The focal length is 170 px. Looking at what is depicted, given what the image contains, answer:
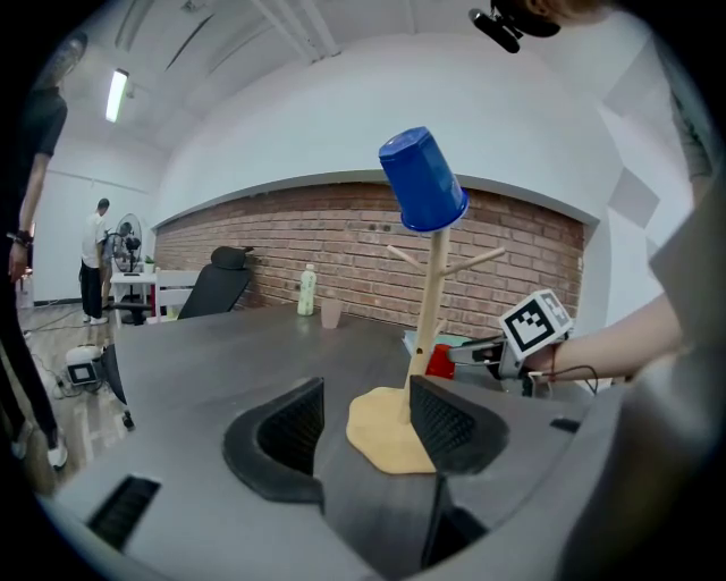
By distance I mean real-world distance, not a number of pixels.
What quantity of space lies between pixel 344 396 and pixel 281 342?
251 millimetres

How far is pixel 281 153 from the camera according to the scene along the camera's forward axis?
80.9 centimetres

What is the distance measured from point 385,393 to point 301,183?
104.7cm

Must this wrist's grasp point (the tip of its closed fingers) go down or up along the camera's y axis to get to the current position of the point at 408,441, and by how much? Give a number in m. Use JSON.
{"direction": "down", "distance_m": 0.137}

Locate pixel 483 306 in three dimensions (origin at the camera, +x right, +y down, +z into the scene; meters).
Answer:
(0.533, 0.076, 0.678)

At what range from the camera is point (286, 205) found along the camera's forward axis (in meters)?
0.96

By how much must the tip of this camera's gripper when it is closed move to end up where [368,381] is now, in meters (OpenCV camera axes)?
(-0.003, 0.129, 0.204)

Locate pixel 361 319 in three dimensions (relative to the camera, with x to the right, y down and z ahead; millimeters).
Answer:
(-20, 140, 803)

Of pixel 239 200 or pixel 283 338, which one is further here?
pixel 239 200

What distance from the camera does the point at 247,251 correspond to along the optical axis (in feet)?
3.10

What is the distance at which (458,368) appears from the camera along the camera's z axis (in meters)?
0.40

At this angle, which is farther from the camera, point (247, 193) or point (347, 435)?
point (247, 193)

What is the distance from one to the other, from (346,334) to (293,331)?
0.18m

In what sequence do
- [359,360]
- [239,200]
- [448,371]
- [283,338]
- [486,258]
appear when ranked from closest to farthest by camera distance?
[486,258] → [448,371] → [359,360] → [283,338] → [239,200]

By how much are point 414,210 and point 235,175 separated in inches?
59.21

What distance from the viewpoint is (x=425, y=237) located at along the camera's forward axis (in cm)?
74.5

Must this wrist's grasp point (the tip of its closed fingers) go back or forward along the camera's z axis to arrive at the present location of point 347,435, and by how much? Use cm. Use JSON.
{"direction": "forward", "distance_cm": 6.6}

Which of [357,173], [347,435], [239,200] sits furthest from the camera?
[239,200]

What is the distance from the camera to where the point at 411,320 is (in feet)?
2.54

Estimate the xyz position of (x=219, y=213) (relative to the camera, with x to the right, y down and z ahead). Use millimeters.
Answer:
(-1326, -694, 1196)

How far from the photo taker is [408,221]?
164mm

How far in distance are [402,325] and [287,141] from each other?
4.152ft

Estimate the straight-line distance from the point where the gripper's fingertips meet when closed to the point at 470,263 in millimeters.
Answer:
138

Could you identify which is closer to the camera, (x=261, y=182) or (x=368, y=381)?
(x=368, y=381)

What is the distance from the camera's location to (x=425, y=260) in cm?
74.8

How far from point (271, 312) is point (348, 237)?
51.3 centimetres

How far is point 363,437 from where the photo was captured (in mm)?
172
